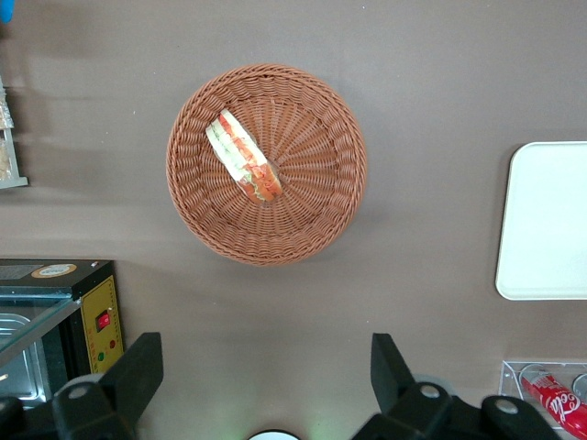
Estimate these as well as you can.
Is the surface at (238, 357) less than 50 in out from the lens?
yes
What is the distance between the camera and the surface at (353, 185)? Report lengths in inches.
The camera is 20.7 in from the surface at (353, 185).
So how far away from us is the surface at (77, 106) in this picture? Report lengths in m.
About 0.559 m.
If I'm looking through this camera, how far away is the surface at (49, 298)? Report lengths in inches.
I'd estimate 19.7 in.
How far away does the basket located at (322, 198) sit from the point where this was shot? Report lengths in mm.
Looks like 569 mm.
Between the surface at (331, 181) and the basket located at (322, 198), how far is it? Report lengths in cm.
roughly 3.0 cm
